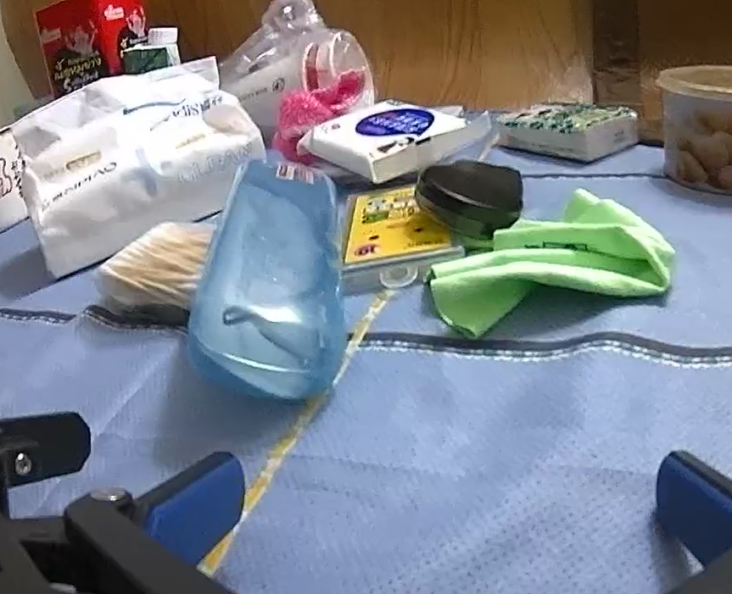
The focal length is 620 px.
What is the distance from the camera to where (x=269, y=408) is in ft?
0.711

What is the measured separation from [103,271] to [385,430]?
17.3cm

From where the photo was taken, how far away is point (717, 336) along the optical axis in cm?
19.2

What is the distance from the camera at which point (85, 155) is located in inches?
15.02

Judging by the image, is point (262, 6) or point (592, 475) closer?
point (592, 475)

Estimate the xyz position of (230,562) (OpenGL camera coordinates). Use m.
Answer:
(-0.039, -0.072, -0.160)

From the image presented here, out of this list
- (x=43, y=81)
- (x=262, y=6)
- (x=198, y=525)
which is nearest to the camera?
(x=198, y=525)

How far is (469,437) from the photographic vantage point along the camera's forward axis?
7.19 inches

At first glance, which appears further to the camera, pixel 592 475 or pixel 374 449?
pixel 374 449

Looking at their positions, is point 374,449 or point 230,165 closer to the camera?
point 374,449

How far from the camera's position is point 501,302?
227 mm

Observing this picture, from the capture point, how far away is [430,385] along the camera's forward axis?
0.683 ft

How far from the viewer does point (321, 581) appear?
0.149m

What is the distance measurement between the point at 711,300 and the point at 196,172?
0.309 metres

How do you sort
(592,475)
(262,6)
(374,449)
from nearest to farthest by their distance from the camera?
(592,475), (374,449), (262,6)

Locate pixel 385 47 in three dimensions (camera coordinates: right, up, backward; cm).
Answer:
(1.5, 24.9, -59.8)

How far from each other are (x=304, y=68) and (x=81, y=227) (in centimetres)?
25.2

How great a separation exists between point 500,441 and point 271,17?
1.708 feet

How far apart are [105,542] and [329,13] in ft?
2.004

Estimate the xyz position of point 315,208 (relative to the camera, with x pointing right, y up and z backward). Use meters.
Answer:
(-0.022, 0.037, -0.268)

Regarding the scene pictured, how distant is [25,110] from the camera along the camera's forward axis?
2.065 feet

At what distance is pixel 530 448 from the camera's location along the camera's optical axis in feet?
0.565

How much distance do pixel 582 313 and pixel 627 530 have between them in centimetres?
9.8
